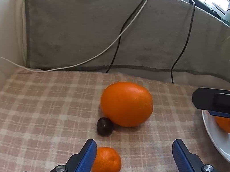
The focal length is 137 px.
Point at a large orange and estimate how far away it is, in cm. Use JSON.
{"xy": [126, 103], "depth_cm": 17.5}
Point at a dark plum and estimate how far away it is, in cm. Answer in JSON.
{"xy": [105, 126], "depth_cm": 18.2}
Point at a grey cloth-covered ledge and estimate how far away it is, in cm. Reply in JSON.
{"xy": [114, 31], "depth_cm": 24.2}
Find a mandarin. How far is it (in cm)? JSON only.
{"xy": [106, 162], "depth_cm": 13.6}
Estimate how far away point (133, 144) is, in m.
0.190
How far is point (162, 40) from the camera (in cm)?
27.0
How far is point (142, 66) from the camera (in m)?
0.312
